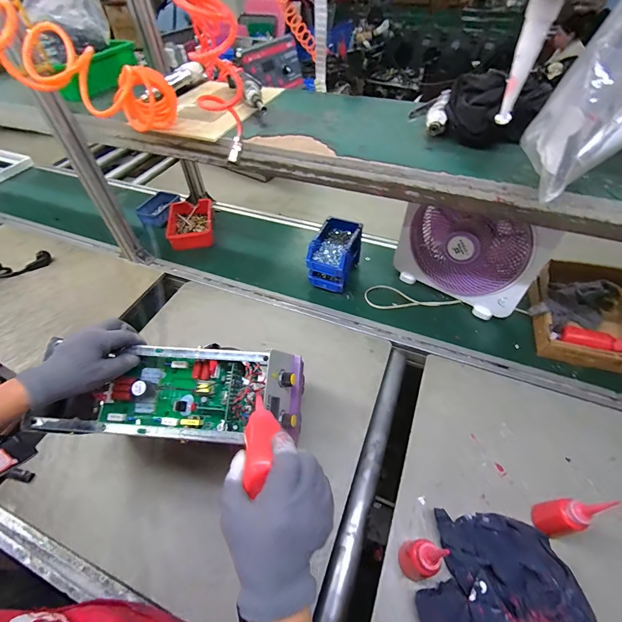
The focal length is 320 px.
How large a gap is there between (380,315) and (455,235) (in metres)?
0.257

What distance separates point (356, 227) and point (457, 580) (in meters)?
0.737

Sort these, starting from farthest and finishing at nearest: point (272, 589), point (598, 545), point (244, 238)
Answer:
point (244, 238)
point (598, 545)
point (272, 589)

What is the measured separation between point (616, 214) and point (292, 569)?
60.3cm

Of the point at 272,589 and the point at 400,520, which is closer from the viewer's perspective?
the point at 272,589

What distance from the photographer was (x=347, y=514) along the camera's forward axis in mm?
568

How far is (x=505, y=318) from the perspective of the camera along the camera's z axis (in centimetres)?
80.8

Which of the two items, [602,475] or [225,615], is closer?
[225,615]

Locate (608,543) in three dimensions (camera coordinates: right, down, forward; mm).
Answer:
(488, 381, 529)

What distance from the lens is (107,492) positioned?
23.66 inches

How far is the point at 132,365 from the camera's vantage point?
0.455 metres

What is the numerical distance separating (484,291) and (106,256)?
1083 millimetres

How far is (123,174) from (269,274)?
98.4 centimetres

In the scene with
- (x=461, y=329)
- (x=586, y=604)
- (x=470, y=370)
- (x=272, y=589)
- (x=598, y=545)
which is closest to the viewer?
(x=272, y=589)

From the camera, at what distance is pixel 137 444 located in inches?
25.06

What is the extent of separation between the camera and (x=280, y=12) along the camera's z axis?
6.220 ft

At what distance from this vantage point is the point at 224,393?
47.8 centimetres

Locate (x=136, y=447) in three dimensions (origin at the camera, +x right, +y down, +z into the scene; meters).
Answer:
(-0.343, 0.269, 0.635)

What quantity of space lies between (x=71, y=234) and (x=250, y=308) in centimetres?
72.1

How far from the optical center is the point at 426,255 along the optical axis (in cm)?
83.7

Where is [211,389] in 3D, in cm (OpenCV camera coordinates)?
(-14.4, 11.4, 46.8)

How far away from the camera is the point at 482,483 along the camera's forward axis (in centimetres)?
58.1

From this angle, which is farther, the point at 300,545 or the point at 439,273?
the point at 439,273
